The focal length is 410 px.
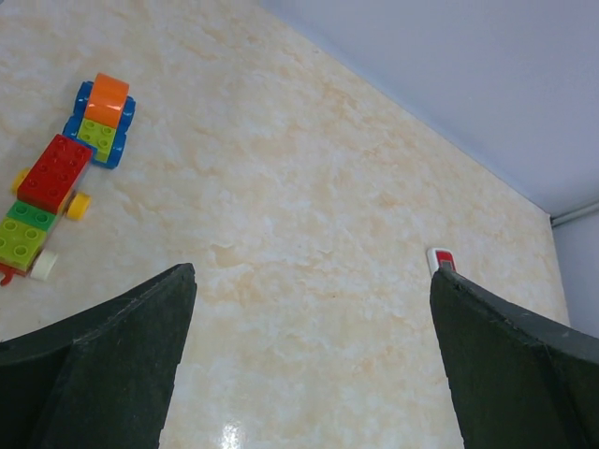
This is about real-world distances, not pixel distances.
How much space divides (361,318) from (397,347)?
0.070m

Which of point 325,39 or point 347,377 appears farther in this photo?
point 325,39

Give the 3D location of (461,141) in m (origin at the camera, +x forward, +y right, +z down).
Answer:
(0.887, 0.361, -0.184)

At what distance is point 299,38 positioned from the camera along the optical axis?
2.351 ft

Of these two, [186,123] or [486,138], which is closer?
[186,123]

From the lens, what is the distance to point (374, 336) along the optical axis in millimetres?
550

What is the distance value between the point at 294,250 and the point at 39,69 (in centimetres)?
35.2

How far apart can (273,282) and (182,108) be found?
0.250 meters

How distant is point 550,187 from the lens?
0.965 metres

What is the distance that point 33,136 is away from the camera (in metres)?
0.409

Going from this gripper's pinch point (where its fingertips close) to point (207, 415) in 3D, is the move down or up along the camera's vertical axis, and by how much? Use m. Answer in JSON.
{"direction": "down", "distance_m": 0.168}

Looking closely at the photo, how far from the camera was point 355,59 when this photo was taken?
2.518 feet

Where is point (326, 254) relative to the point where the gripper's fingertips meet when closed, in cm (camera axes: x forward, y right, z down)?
(40.8, 3.3, 2.3)

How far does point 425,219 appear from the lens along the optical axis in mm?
714

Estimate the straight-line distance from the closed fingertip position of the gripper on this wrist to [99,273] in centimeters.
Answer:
31.6

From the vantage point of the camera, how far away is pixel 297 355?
0.474 metres

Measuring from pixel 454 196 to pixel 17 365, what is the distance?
2.685 ft

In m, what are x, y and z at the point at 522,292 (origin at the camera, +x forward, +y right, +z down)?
(0.799, 0.450, 0.137)

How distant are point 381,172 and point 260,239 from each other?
28.7 cm

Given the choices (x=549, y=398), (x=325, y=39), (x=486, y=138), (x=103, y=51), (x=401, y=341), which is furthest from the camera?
(x=486, y=138)

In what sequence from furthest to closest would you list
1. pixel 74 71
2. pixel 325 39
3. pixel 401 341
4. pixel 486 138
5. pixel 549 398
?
pixel 486 138 > pixel 325 39 > pixel 401 341 > pixel 74 71 > pixel 549 398

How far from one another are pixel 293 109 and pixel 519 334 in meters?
0.589

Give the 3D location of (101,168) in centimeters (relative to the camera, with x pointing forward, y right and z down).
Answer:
(43.4, -21.1, -5.9)

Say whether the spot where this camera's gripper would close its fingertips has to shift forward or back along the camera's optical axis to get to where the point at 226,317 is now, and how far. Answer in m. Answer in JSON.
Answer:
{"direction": "forward", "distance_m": 0.298}

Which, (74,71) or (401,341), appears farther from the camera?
(401,341)

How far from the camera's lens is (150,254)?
42.7 cm

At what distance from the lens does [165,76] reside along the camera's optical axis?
1.725 ft
